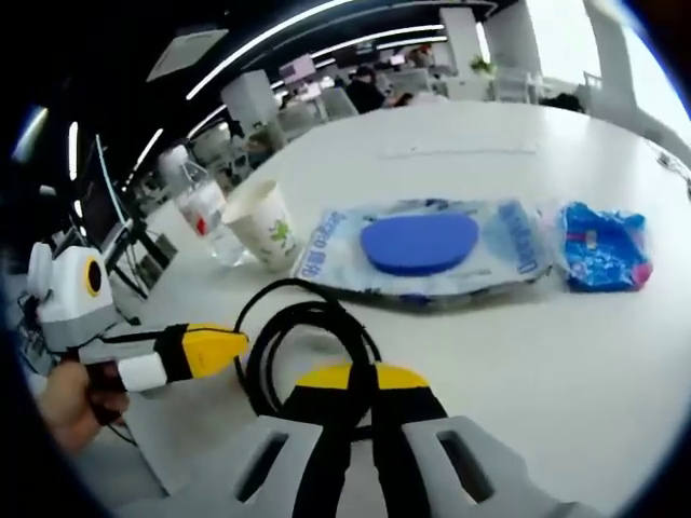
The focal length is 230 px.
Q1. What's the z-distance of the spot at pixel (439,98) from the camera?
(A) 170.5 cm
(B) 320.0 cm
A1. A

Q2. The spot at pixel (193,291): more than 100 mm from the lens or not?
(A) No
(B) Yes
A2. B

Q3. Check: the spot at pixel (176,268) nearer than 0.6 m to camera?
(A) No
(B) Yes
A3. B

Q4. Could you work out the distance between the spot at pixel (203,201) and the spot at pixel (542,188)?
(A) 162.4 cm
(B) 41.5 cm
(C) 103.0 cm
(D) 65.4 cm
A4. B

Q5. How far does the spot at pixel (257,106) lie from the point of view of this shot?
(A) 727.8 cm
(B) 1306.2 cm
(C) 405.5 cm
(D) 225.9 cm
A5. C

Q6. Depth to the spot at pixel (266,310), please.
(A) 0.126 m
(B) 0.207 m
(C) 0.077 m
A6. B

